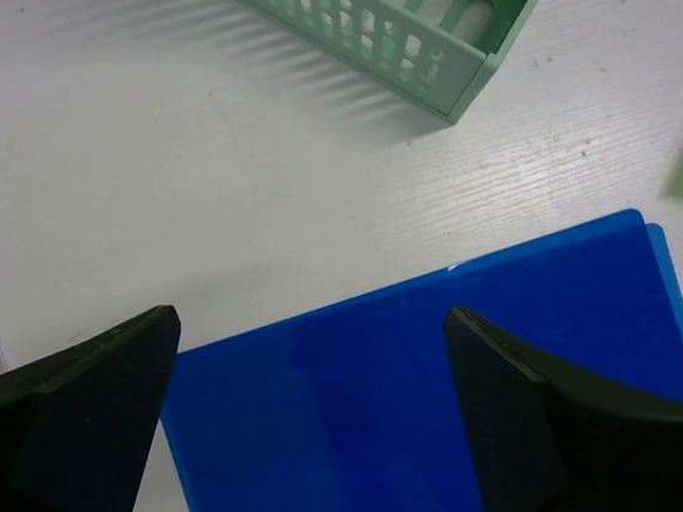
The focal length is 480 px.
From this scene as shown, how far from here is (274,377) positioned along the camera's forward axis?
28.6 centimetres

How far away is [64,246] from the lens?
292 mm

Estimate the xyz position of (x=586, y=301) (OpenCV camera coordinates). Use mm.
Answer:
(142, 27, 277)

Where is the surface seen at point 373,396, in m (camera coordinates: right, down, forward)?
(0.019, 0.084, 0.283)

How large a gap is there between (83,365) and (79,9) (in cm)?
28.5

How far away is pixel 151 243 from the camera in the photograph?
29.0 cm

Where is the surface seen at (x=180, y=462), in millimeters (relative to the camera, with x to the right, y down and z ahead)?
(-101, 129, 289)

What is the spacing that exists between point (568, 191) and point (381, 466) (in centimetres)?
19.7

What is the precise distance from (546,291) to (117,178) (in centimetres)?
26.8

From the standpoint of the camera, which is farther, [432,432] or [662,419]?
[432,432]

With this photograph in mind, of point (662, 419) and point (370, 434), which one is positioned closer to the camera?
point (662, 419)

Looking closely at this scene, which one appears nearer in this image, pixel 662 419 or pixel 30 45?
pixel 662 419

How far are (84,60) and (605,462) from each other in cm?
33.4

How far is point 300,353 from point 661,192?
231 mm

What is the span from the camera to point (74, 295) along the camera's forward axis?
0.959 feet

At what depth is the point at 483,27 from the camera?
27.7cm

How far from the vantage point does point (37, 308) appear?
294mm

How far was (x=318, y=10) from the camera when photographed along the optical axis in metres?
0.240

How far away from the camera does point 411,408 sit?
282mm

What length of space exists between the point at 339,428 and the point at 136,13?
0.282 meters

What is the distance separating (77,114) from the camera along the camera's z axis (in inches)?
11.44
